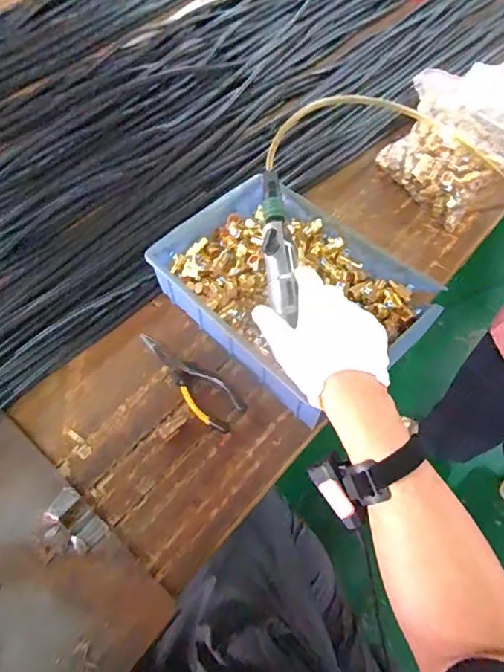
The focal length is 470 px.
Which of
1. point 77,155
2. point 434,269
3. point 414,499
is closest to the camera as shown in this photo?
point 414,499

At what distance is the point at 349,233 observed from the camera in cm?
59.0

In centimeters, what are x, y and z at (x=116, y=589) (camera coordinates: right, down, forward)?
(-13.1, 24.4, 45.3)

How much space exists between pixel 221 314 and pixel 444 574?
13.37 inches

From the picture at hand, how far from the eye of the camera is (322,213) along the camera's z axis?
604mm

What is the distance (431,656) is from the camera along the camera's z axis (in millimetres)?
374

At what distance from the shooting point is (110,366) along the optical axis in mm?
581

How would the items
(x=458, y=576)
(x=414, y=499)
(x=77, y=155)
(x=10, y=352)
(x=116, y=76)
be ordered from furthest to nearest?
(x=116, y=76) → (x=77, y=155) → (x=10, y=352) → (x=414, y=499) → (x=458, y=576)

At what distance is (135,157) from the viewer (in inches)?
29.75

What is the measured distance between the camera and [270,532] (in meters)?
0.759

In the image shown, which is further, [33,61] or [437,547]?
[33,61]

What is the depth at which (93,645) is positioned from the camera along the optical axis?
0.430m

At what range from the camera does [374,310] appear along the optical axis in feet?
1.792

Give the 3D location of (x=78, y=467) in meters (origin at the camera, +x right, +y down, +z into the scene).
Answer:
(-0.192, 0.145, 0.522)

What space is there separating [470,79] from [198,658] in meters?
0.896

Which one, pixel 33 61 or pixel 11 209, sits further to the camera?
pixel 33 61

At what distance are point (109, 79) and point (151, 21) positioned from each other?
0.210 metres

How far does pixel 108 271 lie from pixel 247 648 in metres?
0.506

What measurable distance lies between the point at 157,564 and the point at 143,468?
0.325 ft

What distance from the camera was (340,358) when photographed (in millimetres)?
455

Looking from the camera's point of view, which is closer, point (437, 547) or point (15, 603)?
point (437, 547)

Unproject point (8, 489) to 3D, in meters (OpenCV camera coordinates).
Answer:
(-0.258, 0.162, 0.498)

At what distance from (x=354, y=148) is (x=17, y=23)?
2.372 feet
